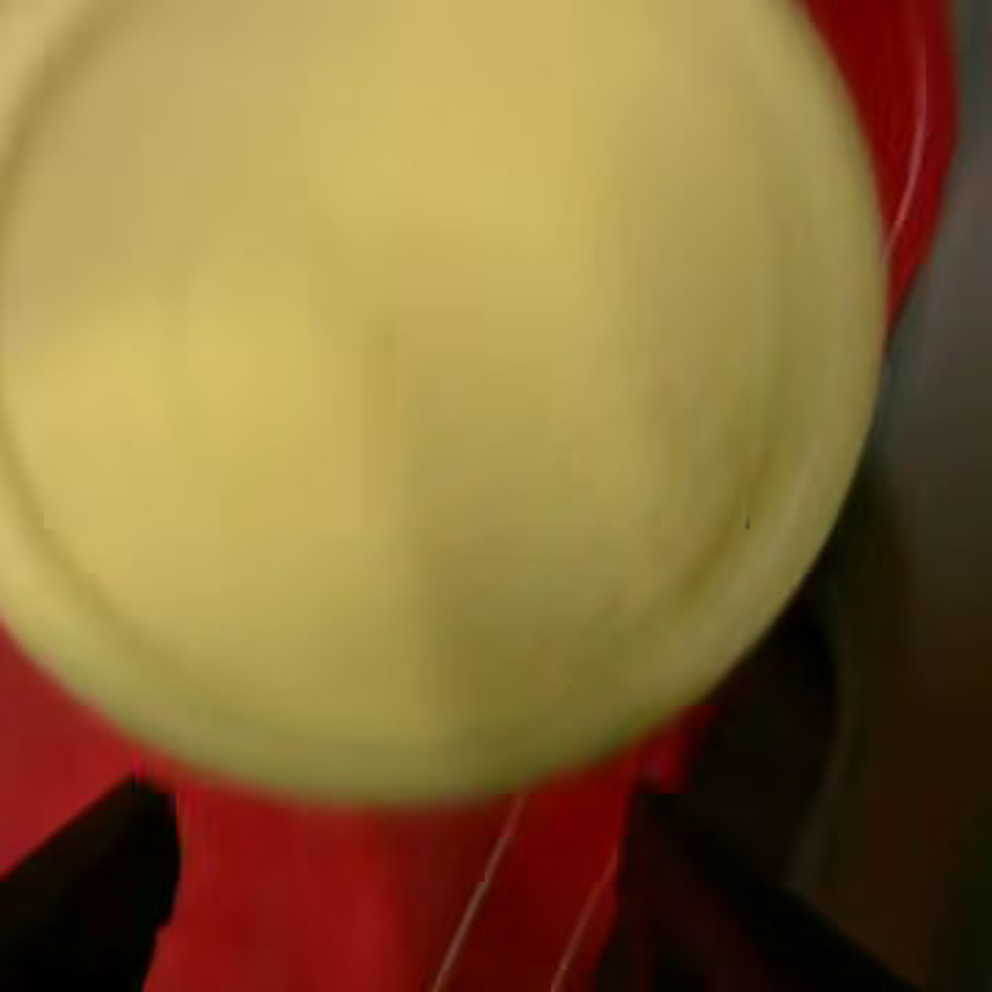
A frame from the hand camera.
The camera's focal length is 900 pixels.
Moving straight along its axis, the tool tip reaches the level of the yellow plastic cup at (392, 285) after 0.8 in.
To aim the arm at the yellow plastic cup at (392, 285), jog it 0.0 in right and 2.1 in up.
